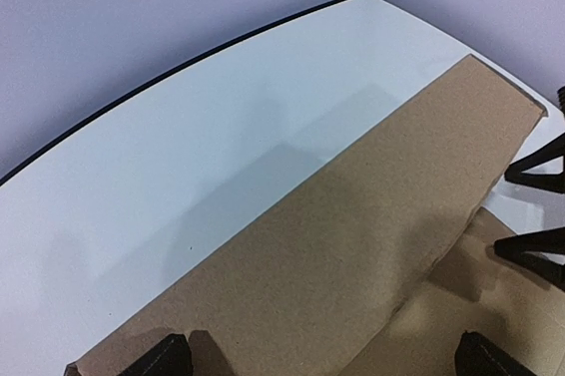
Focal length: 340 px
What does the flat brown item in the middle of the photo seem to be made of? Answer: It seems to be made of cardboard.
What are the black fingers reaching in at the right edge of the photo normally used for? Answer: They are normally used for gripping and holding objects.
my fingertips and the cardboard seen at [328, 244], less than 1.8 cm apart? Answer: no
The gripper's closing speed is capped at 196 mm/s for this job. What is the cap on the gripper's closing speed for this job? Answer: The closing speed is capped at 196 mm/s.
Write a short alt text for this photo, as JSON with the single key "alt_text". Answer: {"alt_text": "Brown flat-sided items on a white surface with a dark edge, with black gripper fingers at the sides of the view."}
